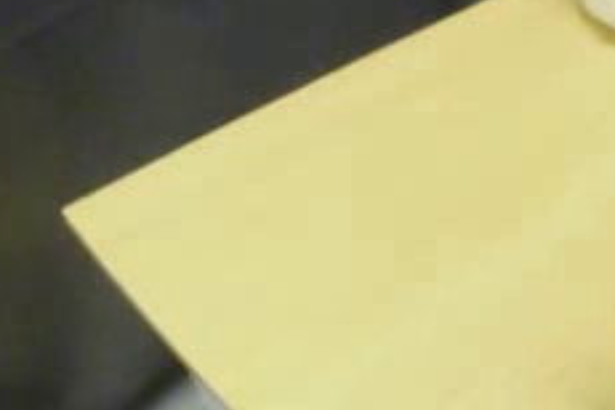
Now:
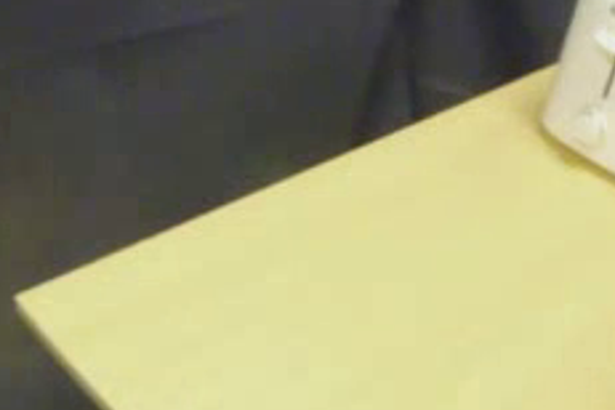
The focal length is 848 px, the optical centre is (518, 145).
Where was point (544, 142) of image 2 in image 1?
[584, 22]
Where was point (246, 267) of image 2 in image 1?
[277, 166]
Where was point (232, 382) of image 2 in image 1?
[255, 271]
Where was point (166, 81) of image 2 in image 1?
[237, 3]
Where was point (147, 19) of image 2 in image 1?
out of view
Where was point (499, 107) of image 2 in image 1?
out of view
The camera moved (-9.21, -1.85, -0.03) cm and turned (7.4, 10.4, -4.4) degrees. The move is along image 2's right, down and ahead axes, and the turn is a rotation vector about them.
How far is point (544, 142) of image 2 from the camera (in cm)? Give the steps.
In image 1: (584, 22)
Lens distortion: too large to triangulate
Depth ≈ 73.6 cm
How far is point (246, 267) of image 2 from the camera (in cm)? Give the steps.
In image 1: (277, 166)
Lens distortion: too large to triangulate
Depth ≈ 51.6 cm
